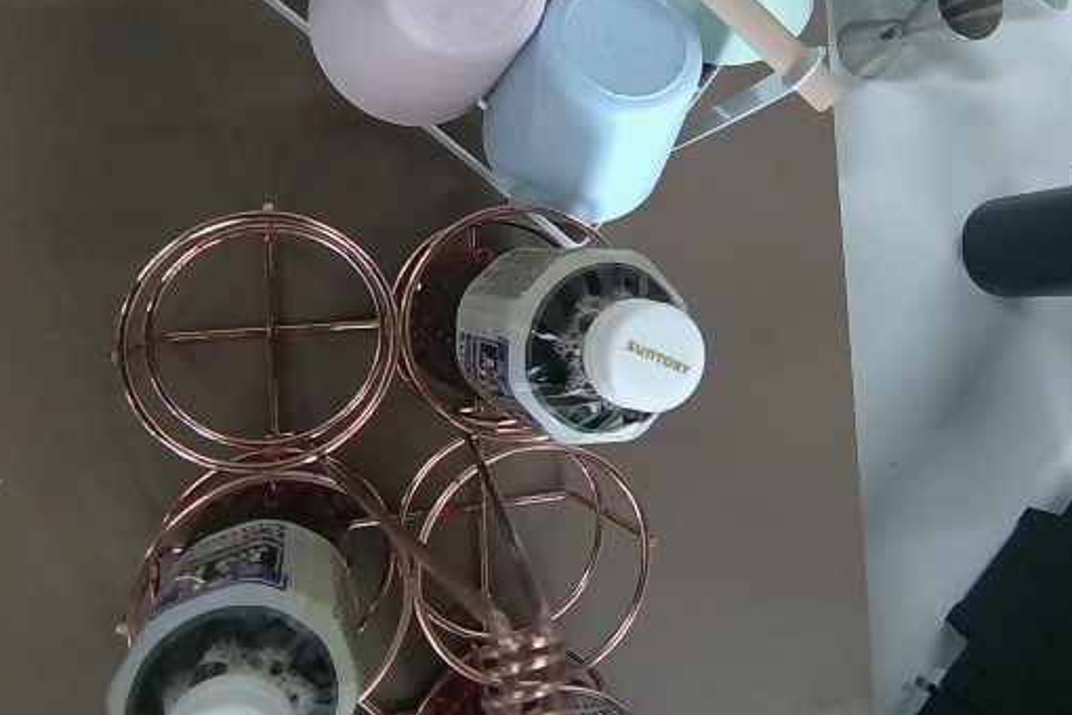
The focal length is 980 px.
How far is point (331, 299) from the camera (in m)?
0.443
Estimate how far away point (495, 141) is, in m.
0.379
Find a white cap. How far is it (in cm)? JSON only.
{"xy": [604, 345], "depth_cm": 26.5}
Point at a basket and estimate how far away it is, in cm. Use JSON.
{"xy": [255, 333], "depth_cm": 42.8}
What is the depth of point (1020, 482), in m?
0.684
